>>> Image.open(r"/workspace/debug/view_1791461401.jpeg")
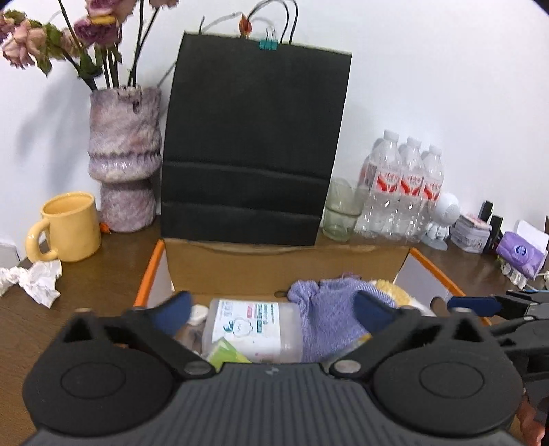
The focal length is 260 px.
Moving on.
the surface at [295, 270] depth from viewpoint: 306 mm
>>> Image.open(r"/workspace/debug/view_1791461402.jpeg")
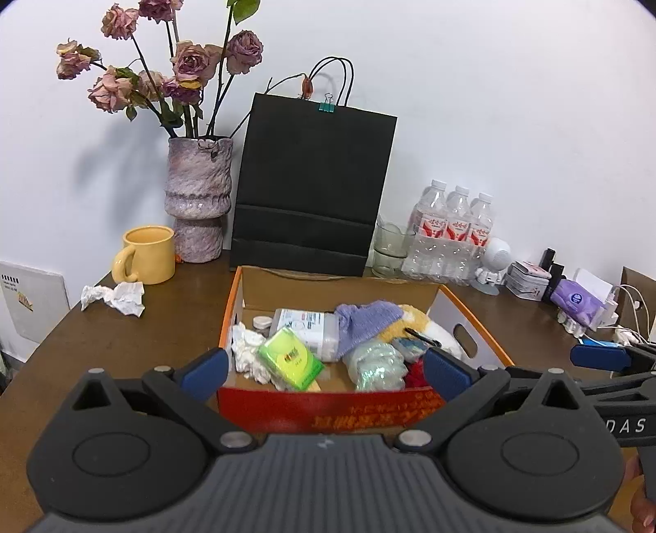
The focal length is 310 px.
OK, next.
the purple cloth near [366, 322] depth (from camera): 385 mm
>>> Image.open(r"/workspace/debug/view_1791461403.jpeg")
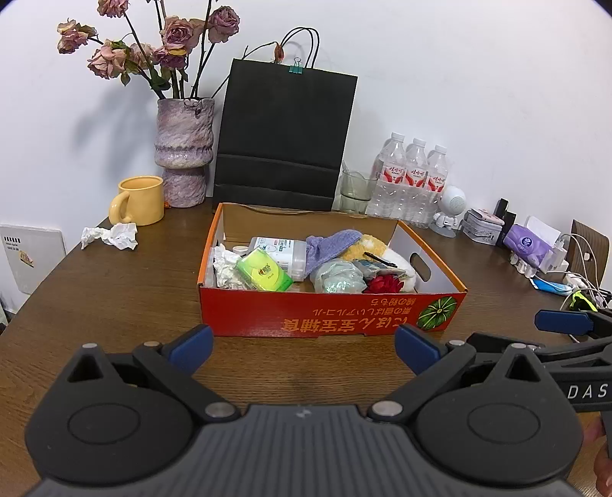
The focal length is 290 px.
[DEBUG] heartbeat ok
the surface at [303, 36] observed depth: 518 mm
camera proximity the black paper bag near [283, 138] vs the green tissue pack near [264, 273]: the green tissue pack
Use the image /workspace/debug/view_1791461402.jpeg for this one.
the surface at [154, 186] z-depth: 600 mm
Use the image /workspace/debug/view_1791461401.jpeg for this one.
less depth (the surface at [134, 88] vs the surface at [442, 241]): the surface at [134, 88]
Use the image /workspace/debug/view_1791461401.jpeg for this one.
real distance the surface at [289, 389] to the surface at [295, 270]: 255 mm
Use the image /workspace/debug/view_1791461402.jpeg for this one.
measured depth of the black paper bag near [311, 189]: 525 mm
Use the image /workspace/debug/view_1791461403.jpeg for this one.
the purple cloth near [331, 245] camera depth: 424 mm
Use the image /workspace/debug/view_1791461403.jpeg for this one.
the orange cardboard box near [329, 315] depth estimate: 309 mm
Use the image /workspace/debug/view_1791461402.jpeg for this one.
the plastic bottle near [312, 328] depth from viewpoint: 373 mm
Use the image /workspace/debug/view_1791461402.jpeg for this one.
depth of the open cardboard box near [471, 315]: 412 mm
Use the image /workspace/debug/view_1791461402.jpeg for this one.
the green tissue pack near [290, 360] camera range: 313 mm
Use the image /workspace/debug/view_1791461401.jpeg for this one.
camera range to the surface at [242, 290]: 304 mm
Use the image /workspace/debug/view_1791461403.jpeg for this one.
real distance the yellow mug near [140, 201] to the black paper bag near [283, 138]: 307 mm
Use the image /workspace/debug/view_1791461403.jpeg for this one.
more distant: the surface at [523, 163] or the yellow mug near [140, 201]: the surface at [523, 163]
